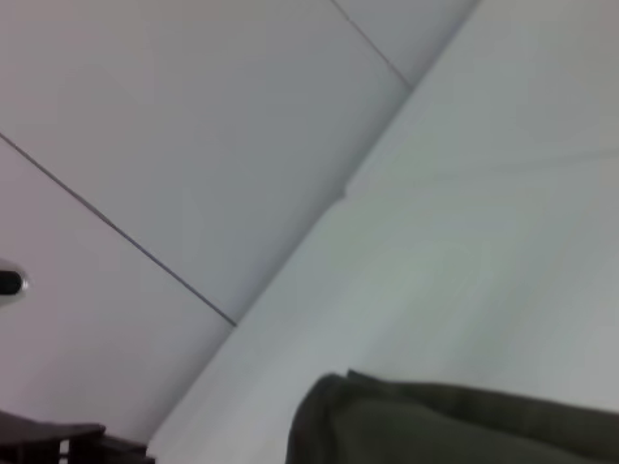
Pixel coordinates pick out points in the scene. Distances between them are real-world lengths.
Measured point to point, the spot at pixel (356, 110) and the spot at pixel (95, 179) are 0.334 m apart.
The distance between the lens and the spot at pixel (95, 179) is 0.876 m.
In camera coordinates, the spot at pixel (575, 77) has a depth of 0.702 m.
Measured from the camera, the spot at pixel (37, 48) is 0.849 m away.
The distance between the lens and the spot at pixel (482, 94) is 0.838 m.
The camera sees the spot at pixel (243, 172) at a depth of 0.946 m.
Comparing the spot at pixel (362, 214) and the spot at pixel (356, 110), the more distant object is the spot at pixel (356, 110).
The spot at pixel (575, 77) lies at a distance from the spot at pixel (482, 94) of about 0.147 m.
